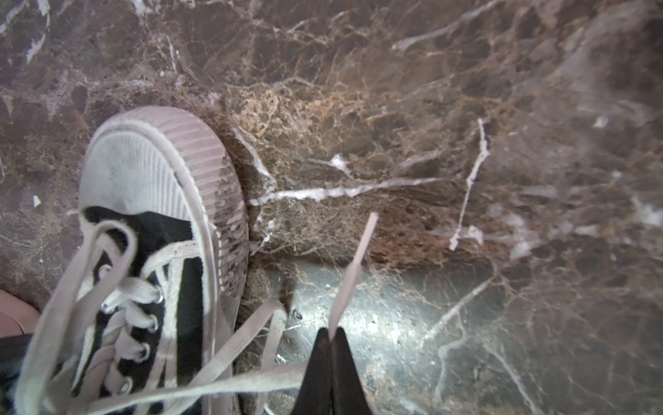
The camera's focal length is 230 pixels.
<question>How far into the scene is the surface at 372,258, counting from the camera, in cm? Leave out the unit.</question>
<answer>12.2</answer>
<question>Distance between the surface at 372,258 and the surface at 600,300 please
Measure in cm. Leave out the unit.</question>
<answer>9.6</answer>
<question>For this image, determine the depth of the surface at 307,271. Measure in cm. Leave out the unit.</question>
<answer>13.4</answer>
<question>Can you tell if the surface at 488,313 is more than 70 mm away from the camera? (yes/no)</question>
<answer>yes</answer>
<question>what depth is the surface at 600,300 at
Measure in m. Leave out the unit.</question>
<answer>0.097</answer>
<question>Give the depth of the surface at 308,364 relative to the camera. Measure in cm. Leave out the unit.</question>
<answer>7.3</answer>
